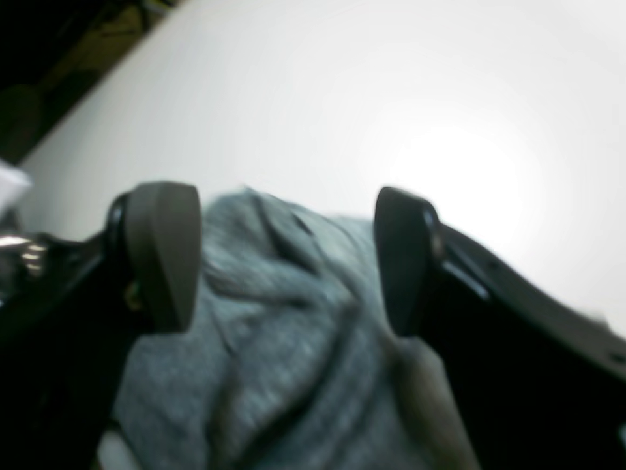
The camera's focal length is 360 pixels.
(1) how much behind the spot at (x=479, y=260) is the spot at (x=261, y=409)
A: 5.5 centimeters B: 2.9 centimeters C: 10.7 centimeters D: 20.5 centimeters
Solution: C
(2) Given the spot at (x=276, y=396) and the spot at (x=238, y=326), return the one closer to the camera.
A: the spot at (x=238, y=326) B: the spot at (x=276, y=396)
Solution: B
(3) Which is the more distant of the spot at (x=577, y=187) and the spot at (x=83, y=272)?
A: the spot at (x=577, y=187) B: the spot at (x=83, y=272)
Solution: A
(4) What's the depth of the spot at (x=491, y=273) in this frame?
A: 7.1 centimeters B: 4.6 centimeters
Solution: A
